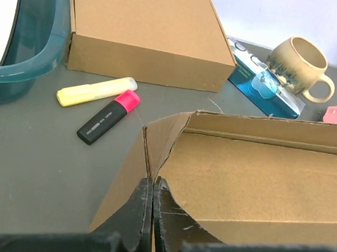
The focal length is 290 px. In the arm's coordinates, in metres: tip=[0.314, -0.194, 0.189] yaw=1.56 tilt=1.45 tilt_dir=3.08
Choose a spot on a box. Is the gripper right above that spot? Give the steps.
Box: at (265, 182)
Going straight down, the gripper lands at: (153, 186)
Error right in the picture ≈ 0.081 m
Error up in the picture ≈ 0.020 m
Picture right, in the arm's axes = (cos(yaw), sin(yaw)) = (cos(1.56), sin(1.56)) = (0.011, 1.000)
Picture up, in the arm's axes = (-sin(yaw), cos(yaw)) = (-1.000, 0.011)
Move = error right × picture right + error up × picture up = 0.081 × (0.011, 1.000) + 0.020 × (-1.000, 0.011) = (-0.019, 0.081) m
Goal = tip + move = (0.314, -0.194) + (-0.019, 0.081) = (0.295, -0.113) m
Distance to move = √((-0.019)² + 0.081²) = 0.083 m
Lined up (within 0.02 m)? 0.083 ≥ 0.02, so no
